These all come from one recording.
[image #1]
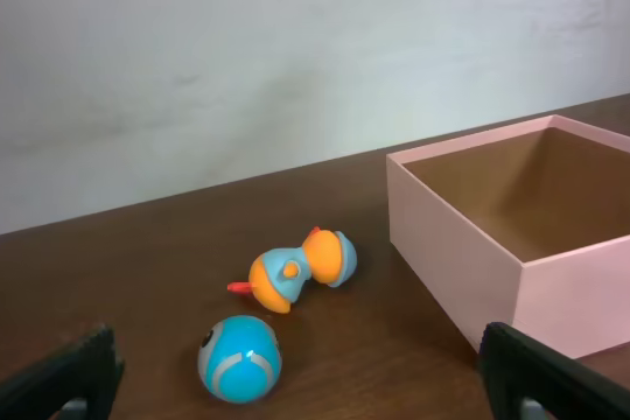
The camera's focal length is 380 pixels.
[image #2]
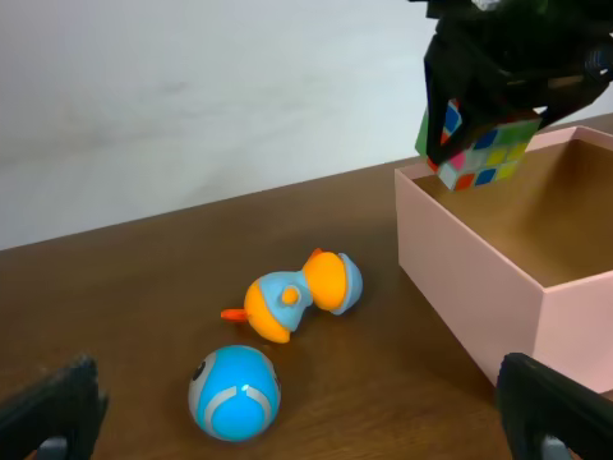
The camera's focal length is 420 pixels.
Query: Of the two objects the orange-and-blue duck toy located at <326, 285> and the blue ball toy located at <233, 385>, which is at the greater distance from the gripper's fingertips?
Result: orange-and-blue duck toy
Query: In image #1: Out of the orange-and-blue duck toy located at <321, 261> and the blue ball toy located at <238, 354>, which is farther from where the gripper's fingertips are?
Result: orange-and-blue duck toy
